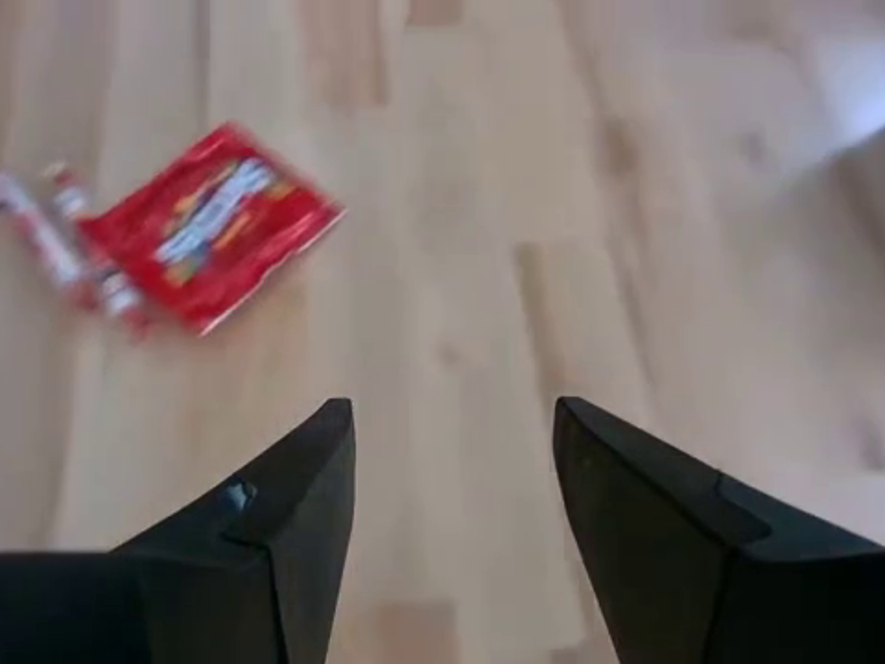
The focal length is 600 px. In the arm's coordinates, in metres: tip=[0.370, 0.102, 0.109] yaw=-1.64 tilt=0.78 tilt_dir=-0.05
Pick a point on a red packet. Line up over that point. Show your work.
Red packet: at (225, 213)
Spot straight below the gripper: (449, 510)
Error right in the image: about -0.091 m
Error up in the image: about 0.116 m
Image right, in the arm's axes = (cos(yaw), sin(yaw)) = (cos(-1.64), sin(-1.64)) = (-0.069, -0.998)
Image up, in the arm's axes = (-sin(yaw), cos(yaw)) = (0.998, -0.069)
Move = error right * image right + error up * image up = -0.091 * (-0.069, -0.998) + 0.116 * (0.998, -0.069) = (0.122, 0.083) m
Target = tip + move = (0.370, 0.102) + (0.122, 0.083) = (0.492, 0.185) m
Length of the move = sqrt(0.122^2 + 0.083^2) = 0.148 m
Lined up before the move (within 0.02 m)? 0.148 >= 0.02, so no
